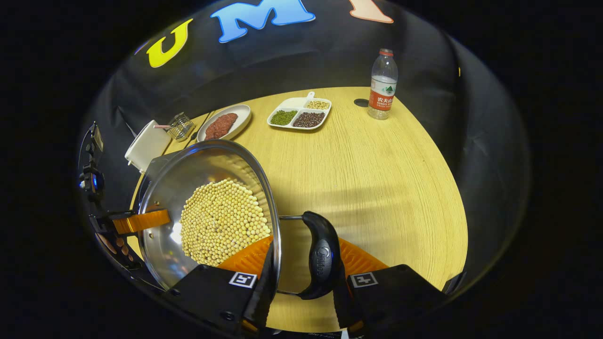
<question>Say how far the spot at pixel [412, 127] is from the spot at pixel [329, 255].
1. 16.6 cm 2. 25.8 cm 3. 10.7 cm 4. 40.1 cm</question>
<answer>4</answer>
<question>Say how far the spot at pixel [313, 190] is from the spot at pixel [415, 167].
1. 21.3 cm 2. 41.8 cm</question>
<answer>1</answer>
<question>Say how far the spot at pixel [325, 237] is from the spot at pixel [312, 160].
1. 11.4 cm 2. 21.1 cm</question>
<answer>2</answer>
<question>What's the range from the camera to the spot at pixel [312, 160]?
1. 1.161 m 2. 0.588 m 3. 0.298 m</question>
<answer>3</answer>
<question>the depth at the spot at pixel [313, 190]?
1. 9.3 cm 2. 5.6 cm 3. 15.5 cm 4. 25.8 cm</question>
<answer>4</answer>
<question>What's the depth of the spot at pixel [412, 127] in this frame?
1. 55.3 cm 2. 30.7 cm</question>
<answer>2</answer>
